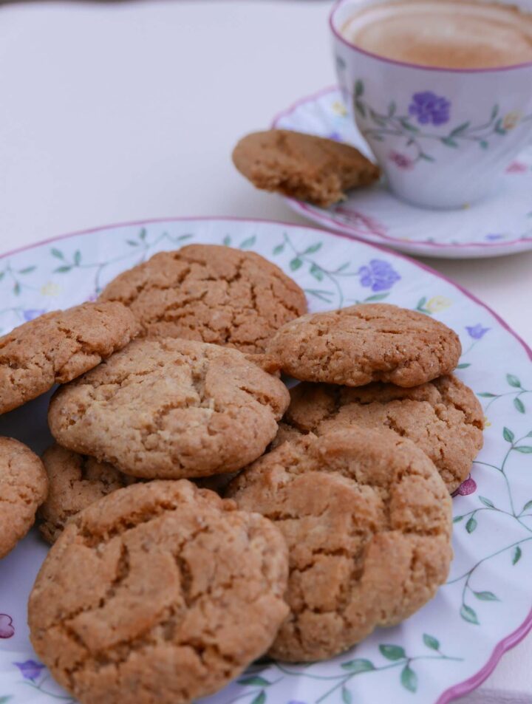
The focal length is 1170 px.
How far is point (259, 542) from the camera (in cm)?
28.4
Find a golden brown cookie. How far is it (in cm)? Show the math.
Pixel: (171, 410)
Edge pixels: (49, 414), (286, 405)
Size in the image = √((286 − 49)² + (414 − 405)²) = 237 px
Real size ≈ 6.3 cm
Distance from the camera = focal length × real size / size in the image = 1170 × 6.3 / 237 = 31.1 cm
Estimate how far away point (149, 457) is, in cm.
30.0
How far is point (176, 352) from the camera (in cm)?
33.3
